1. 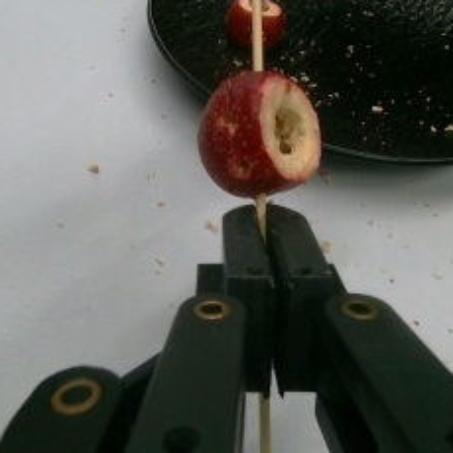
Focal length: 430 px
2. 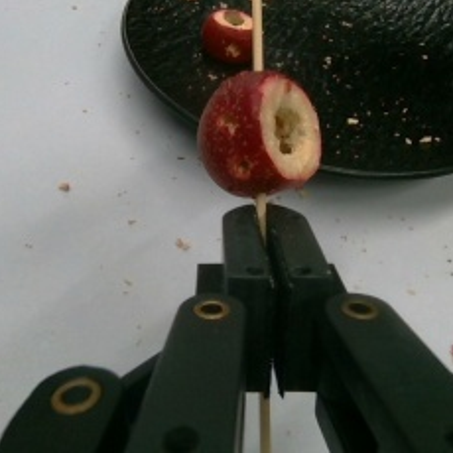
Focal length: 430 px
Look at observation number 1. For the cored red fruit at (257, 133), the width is 2.4 cm.
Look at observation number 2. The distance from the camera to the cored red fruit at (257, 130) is 7.8 cm.
